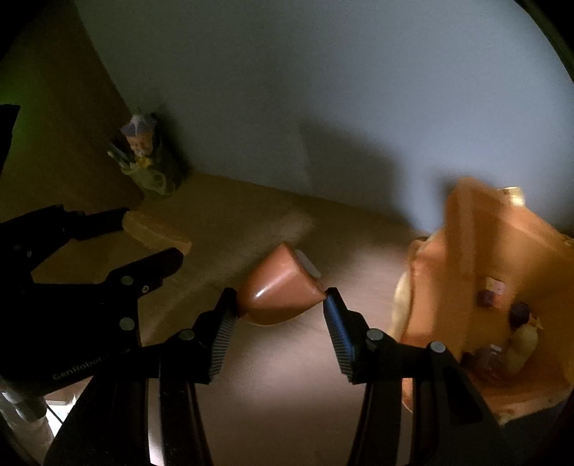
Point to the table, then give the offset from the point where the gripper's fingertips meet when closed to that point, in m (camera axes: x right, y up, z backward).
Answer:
(287,376), offset (0.006, -0.108, -0.069)

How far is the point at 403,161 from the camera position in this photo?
0.197m

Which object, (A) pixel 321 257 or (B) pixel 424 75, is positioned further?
(A) pixel 321 257

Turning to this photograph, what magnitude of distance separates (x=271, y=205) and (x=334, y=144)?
0.128 meters

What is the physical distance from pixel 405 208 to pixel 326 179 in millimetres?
114

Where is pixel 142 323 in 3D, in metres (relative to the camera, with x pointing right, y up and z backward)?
(-0.193, -0.119, -0.248)

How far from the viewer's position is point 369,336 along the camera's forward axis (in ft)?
0.246

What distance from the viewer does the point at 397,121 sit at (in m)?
0.159

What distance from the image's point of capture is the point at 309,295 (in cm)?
10.2

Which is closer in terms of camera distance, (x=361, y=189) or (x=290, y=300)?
(x=290, y=300)

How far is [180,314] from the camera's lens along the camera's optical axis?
24.8 centimetres

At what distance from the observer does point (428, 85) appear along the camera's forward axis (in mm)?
113

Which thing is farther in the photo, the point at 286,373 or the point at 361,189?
the point at 361,189

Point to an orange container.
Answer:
[477,251]

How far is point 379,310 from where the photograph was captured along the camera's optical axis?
0.235 meters

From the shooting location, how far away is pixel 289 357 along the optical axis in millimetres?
208

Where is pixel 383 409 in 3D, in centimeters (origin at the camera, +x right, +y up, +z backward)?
(2.8, -4.6, -4.1)

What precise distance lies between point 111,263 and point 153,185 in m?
0.157
